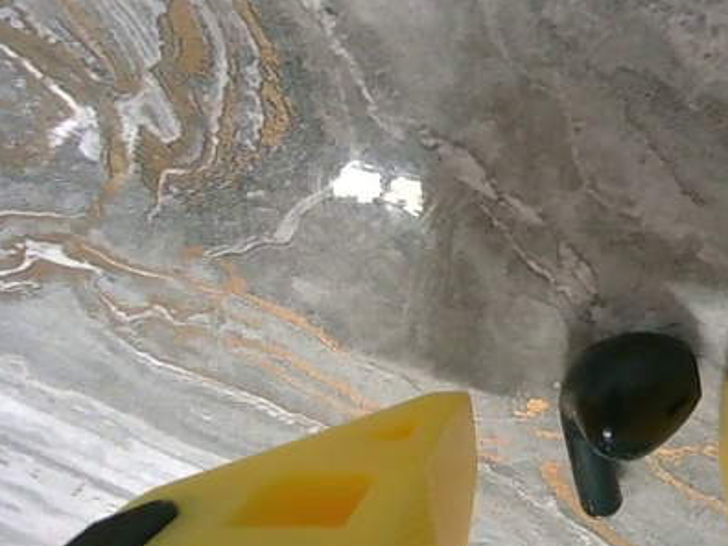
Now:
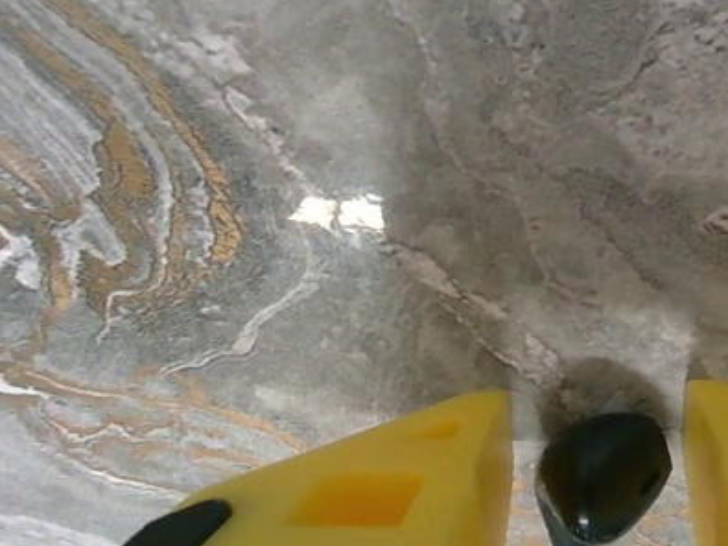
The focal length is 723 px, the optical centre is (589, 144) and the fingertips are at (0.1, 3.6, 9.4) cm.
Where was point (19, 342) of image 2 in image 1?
[78, 214]
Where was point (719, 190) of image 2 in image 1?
out of view
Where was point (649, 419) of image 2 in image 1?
[681, 343]
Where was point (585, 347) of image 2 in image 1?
[619, 262]
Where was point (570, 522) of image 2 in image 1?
[593, 436]
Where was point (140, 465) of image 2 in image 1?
[180, 350]
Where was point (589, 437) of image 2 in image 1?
[615, 355]
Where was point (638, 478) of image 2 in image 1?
[665, 399]
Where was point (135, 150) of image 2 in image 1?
[195, 24]
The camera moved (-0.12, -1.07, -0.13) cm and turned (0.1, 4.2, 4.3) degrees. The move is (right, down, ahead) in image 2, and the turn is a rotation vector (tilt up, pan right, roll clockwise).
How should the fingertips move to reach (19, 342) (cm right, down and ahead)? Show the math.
Match in image 1: (78, 214)
Lens distortion: small
Corrected for the turn = (78, 214) rotated by (-0.1, -4.2, -4.3) degrees = (1, 262)
Disparity in y = 262 - 342 = -80 px
Pixels from centre = 262 - 144 = 118 px
Depth = (focal length * move down - pixels from centre * move ahead) / disparity = (723 * (-1.07) - 118 * (-0.13)) / (-80) = (-773.61 - (-15.34)) / (-80) = -758.27 / (-80) = 9.5 cm
Right of the camera = (x - centre x) * depth / focal length = (19 - 589) * 9.5 / 723 = -7.5 cm
Down from the camera = (y - centre y) * depth / focal length = (342 - 144) * 9.5 / 723 = 2.6 cm
From the fingertips = (right, down, depth) - fingertips = (-7.5, 2.6, 9.5) - (0.1, 3.6, 9.4) = (-7.6, -1.0, 0.1) cm
Between the fingers? no
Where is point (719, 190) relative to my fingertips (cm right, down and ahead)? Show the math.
Match in image 1: out of view, so can't triangulate
Depth: about 7.9 cm
Right of the camera = (x - centre x) * depth / focal length = (719 - 589) * 7.9 / 723 = 1.4 cm
Down from the camera = (y - centre y) * depth / focal length = (190 - 144) * 7.9 / 723 = 0.5 cm
From the fingertips = (right, down, depth) - fingertips = (1.4, 0.5, 7.9) - (0.1, 3.6, 9.4) = (1.3, -3.1, -1.5) cm
Between the fingers? no
